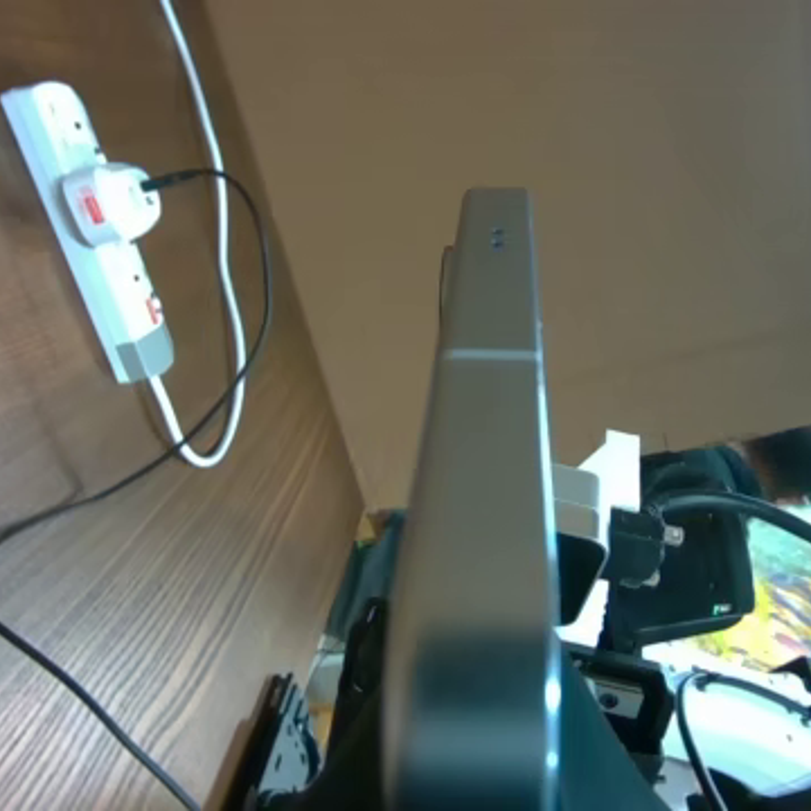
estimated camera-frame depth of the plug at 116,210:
18.4 inches.
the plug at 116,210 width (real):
2.1 inches.
